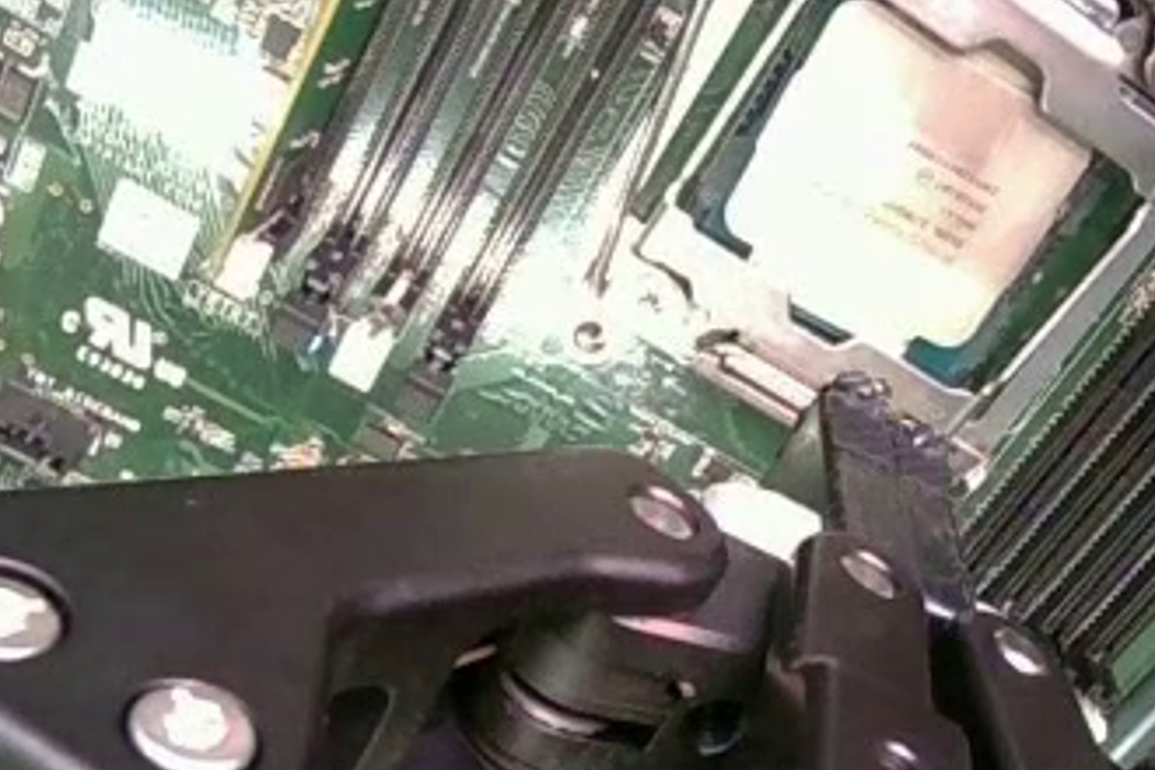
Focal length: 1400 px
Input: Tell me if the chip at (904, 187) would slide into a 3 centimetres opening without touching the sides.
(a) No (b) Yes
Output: (a)
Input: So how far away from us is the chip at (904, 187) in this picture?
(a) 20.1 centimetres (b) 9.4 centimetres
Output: (a)
